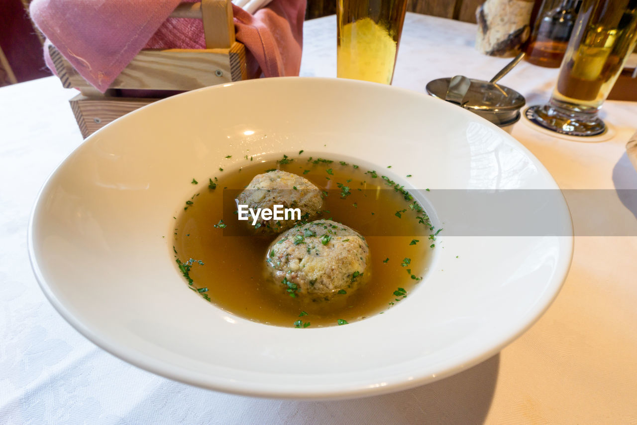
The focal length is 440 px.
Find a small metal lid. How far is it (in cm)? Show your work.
Location: (483, 99)
Edges: (427, 84), (520, 107)
Size in pixels = √((520 − 427)² + (107 − 84)²) = 96 px
Physical size ≈ 7.3 cm
Depth = focal length × physical size ÷ size in pixels = 440 × 7.3 ÷ 96 = 33.5 cm
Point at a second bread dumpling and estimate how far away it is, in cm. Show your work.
Location: (319, 260)
Edges: (268, 264), (369, 256)
Size in pixels = √((369 − 268)² + (264 − 256)²) = 101 px
Physical size ≈ 5.6 cm
Depth = focal length × physical size ÷ size in pixels = 440 × 5.6 ÷ 101 = 24.4 cm
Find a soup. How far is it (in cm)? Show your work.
Location: (245, 252)
Edges: (172, 248), (434, 238)
Size in pixels = √((434 − 172)² + (248 − 238)²) = 262 px
Physical size ≈ 16.4 cm
Depth = focal length × physical size ÷ size in pixels = 440 × 16.4 ÷ 262 = 27.5 cm
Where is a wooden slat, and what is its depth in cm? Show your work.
Location: (161, 70)
Edges: (58, 75), (229, 66)
Size in pixels = √((229 − 58)² + (75 − 66)²) = 171 px
Physical size ≈ 12.3 cm
Depth = focal length × physical size ÷ size in pixels = 440 × 12.3 ÷ 171 = 31.6 cm
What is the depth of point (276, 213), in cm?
28.3
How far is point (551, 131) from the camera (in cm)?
38.3
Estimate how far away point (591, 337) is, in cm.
21.9
